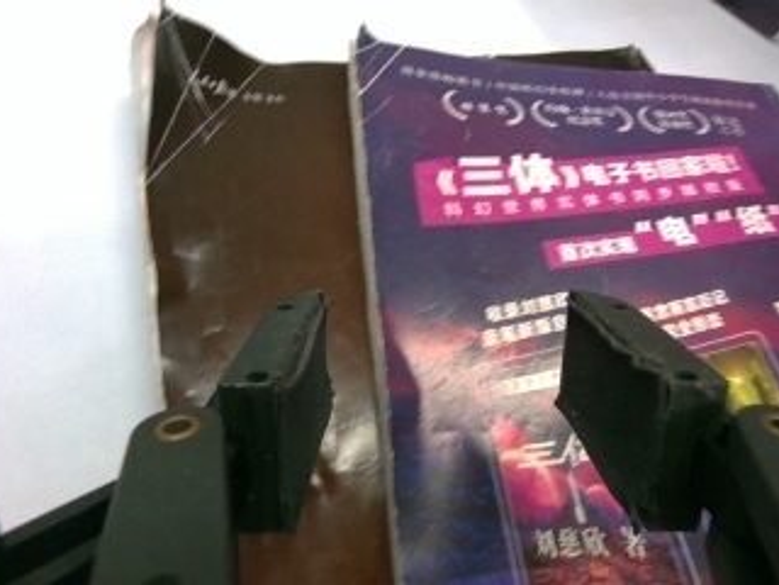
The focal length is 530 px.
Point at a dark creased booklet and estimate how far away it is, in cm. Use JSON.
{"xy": [251, 203], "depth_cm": 15.6}
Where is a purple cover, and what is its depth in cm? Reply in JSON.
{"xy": [641, 188], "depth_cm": 17.6}
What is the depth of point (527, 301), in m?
0.145
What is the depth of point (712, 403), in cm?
6.8
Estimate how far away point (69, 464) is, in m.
0.117
